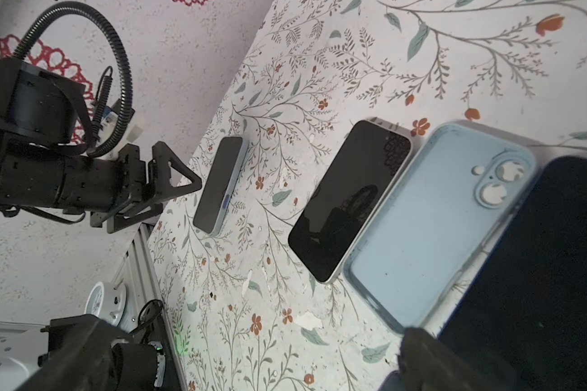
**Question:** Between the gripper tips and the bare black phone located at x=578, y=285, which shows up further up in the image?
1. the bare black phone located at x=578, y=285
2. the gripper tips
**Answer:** 1.

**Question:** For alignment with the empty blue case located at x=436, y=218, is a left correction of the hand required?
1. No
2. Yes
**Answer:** 1.

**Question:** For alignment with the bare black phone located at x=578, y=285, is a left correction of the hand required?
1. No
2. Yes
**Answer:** 1.

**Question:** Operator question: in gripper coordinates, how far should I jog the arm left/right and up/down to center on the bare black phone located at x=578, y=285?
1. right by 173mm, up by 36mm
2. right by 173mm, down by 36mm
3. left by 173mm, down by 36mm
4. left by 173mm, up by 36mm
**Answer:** 2.

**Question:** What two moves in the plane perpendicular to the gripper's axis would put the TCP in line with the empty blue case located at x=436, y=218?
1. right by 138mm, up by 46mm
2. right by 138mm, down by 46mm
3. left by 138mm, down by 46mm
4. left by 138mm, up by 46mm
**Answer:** 2.

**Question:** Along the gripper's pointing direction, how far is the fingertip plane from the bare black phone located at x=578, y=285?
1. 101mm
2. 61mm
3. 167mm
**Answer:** 2.

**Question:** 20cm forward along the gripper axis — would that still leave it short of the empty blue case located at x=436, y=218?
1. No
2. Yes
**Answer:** 1.

